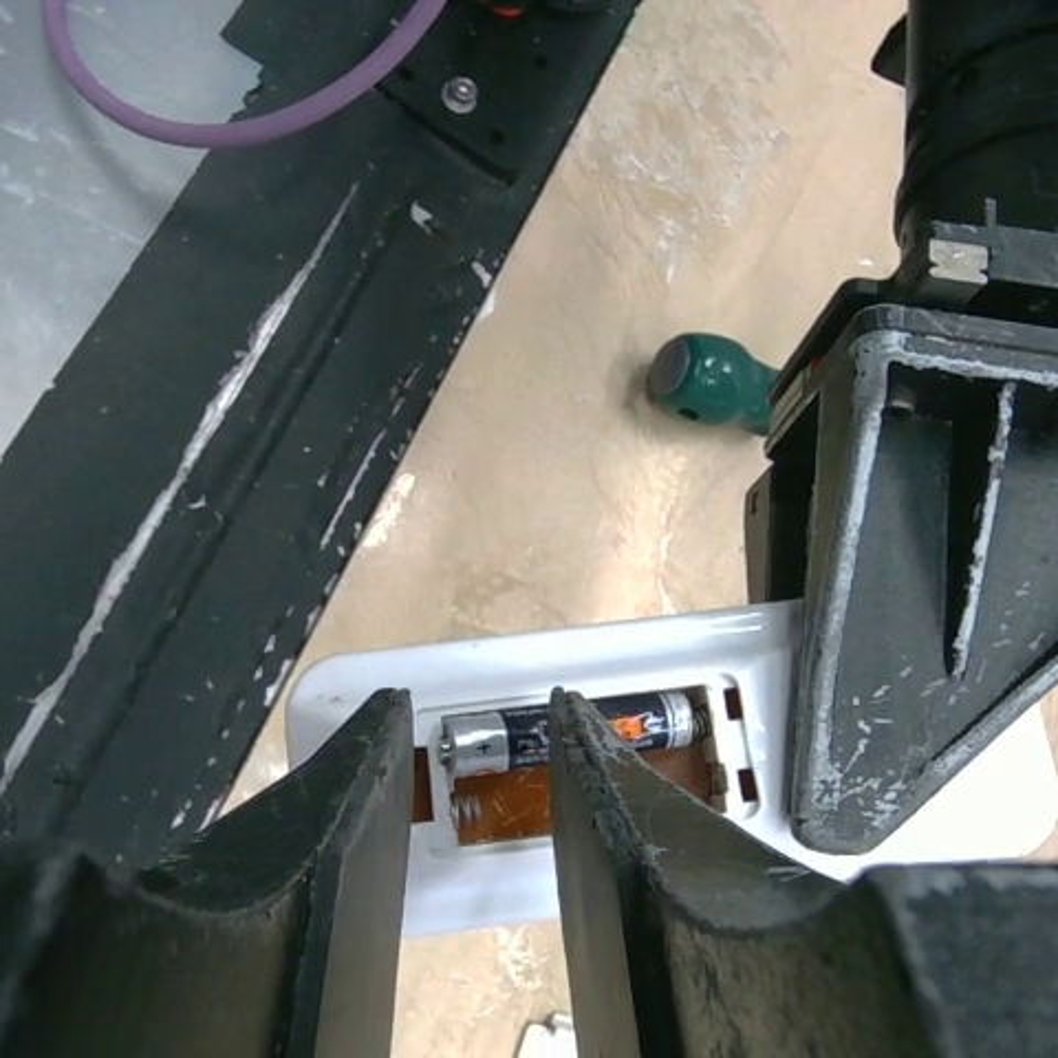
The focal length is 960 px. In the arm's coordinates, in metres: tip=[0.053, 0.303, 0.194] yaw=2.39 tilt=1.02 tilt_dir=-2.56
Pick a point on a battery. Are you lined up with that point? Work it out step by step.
Battery: pixel (492, 743)
Going straight down, the gripper lands at: (457, 710)
Gap right in the image ≈ 0.005 m
Gap up in the image ≈ -0.006 m
Image right, in the arm's axes = (cos(yaw), sin(yaw)) = (cos(2.39), sin(2.39)) = (-0.731, 0.683)
Image up, in the arm's axes = (-sin(yaw), cos(yaw)) = (-0.683, -0.731)
Move = gap right · image right + gap up · image up = 0.005 · (-0.731, 0.683) + (-0.006) · (-0.683, -0.731) = (0.000, 0.008) m
Goal = tip + move = (0.053, 0.303) + (0.000, 0.008) = (0.053, 0.311) m
Distance to move = √(0.000² + 0.008²) = 0.008 m
Lined up (within 0.02 m)? 0.008 < 0.02, so yes
